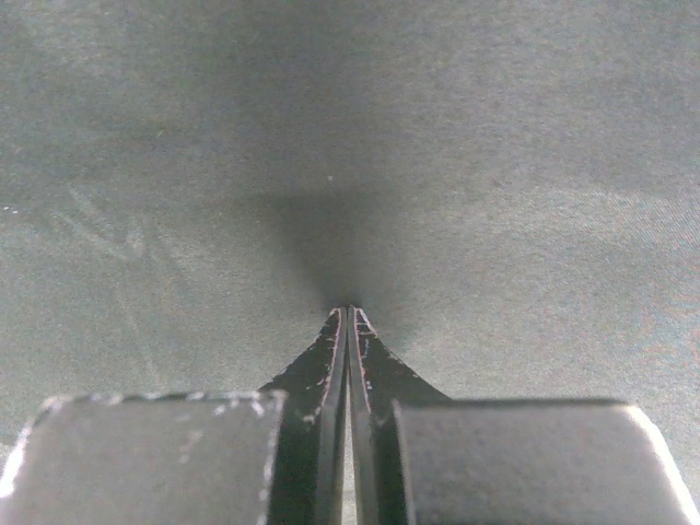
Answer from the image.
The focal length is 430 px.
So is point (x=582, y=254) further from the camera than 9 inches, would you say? no
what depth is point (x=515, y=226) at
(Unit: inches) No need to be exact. 5 inches
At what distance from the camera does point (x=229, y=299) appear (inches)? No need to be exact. 6 inches
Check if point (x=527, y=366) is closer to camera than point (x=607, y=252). no
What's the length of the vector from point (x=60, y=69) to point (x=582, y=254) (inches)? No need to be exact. 6 inches
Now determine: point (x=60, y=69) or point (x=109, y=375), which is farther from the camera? point (x=109, y=375)
